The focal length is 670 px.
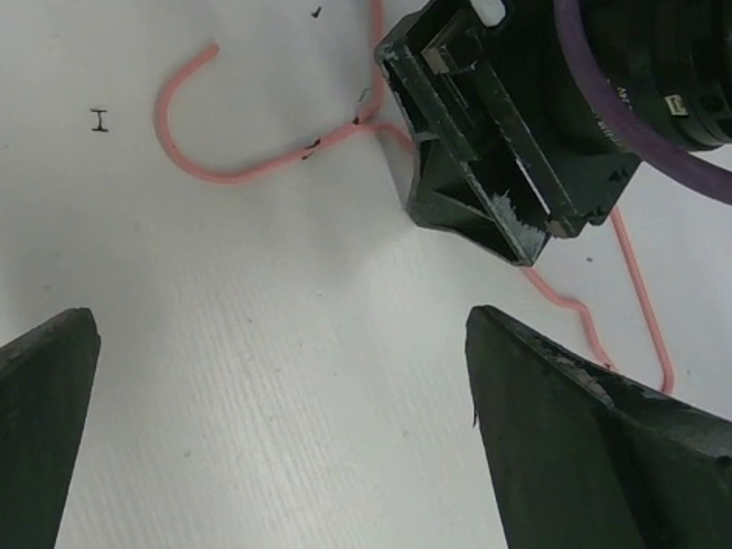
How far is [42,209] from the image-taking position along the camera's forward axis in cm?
24.8

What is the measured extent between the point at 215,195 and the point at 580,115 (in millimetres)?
148

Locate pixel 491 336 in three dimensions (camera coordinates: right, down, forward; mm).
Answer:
(24, 12, 135)

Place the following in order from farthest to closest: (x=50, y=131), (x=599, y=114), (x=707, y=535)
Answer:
(x=50, y=131) → (x=599, y=114) → (x=707, y=535)

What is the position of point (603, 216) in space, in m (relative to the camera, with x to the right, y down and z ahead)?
(0.082, -0.021, 0.245)

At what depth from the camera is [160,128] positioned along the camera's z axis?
26.9 centimetres

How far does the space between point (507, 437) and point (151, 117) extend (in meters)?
0.21

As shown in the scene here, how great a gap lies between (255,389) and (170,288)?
56mm

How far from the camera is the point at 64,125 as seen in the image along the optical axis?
25.3 centimetres

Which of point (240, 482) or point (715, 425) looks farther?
point (240, 482)

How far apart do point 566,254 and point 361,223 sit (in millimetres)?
120

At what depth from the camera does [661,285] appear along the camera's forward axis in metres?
0.40

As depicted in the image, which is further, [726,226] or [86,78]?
[726,226]

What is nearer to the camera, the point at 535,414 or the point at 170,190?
the point at 535,414

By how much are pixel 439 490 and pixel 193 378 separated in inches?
5.07

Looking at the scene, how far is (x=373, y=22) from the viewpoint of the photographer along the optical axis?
0.32 metres

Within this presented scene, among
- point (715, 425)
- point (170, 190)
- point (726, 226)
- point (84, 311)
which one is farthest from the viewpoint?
point (726, 226)

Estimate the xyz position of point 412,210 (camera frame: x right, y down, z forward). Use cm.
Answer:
(2.0, -2.9, 31.1)

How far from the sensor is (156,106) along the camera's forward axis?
271 mm

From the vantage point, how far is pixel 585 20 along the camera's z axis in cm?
20.1

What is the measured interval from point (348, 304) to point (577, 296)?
13.3 centimetres

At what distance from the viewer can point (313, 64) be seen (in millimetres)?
305

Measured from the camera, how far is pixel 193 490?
0.888ft
